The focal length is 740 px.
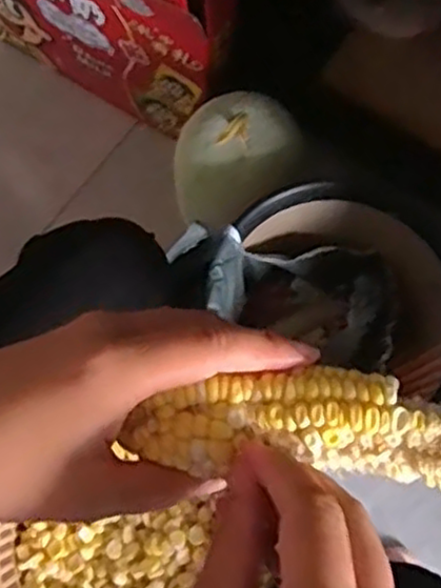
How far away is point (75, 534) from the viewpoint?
1.723 feet

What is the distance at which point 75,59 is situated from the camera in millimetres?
980

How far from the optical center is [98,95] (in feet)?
3.367

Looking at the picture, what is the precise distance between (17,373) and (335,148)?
81.7 centimetres

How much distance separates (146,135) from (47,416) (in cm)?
80.1

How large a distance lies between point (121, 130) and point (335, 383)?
815mm

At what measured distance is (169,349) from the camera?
260 mm

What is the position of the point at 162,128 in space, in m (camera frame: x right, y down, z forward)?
(-0.078, -0.229, 0.995)

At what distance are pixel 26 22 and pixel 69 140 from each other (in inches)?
6.65

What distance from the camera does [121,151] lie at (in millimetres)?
1020

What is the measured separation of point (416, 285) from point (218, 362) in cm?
58.4

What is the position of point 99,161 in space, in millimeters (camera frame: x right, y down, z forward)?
(-168, -189, 1027)

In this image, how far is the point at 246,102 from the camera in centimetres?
75.8

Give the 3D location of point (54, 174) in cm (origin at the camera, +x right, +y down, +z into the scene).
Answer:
(-23.2, -17.3, 103.9)

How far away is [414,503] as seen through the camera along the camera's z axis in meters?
0.921

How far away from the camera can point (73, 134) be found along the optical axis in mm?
1038

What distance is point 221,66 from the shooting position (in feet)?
3.273
